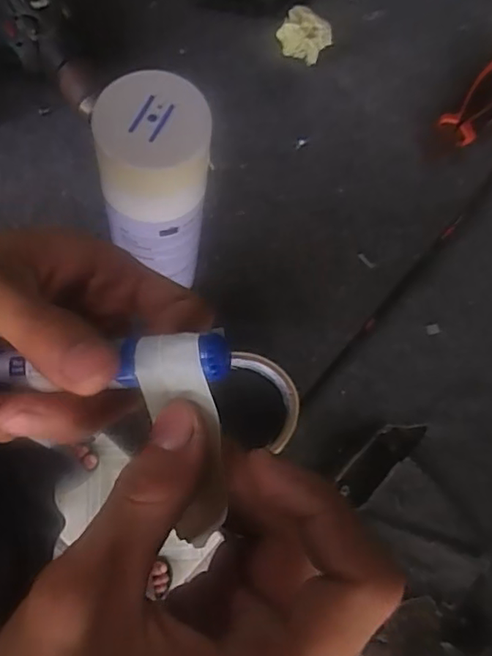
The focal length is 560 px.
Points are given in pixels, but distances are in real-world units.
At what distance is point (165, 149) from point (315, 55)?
1.095 feet

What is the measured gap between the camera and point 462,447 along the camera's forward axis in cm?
46.6

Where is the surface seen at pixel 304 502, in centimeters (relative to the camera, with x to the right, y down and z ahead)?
(1.5, 4.8, 15.9)

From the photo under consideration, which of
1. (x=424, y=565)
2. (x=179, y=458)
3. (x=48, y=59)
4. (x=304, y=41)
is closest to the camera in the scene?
(x=179, y=458)

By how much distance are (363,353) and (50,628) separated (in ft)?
1.220

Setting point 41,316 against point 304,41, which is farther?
point 304,41

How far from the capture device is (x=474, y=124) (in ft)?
1.777

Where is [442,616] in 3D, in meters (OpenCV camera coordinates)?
(0.141, 0.212, 0.431)

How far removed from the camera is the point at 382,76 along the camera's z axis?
55.5 centimetres

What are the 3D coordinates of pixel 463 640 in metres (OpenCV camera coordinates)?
(0.154, 0.228, 0.428)

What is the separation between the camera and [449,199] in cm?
53.3

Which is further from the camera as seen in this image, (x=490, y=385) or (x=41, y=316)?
(x=490, y=385)

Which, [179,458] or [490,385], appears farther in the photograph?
[490,385]

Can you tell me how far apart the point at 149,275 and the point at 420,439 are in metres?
0.322

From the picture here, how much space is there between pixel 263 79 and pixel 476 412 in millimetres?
354

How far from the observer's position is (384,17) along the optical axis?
58.8 cm

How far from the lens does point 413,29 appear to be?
58.2 centimetres

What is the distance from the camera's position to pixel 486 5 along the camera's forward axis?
1.945 feet

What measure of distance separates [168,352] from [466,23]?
0.568 meters

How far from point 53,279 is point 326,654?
14.4cm

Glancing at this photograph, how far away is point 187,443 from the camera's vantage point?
0.167 meters

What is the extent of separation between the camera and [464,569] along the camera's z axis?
440 millimetres

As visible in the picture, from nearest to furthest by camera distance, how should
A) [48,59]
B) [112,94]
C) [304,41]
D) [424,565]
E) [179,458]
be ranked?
1. [179,458]
2. [112,94]
3. [424,565]
4. [48,59]
5. [304,41]
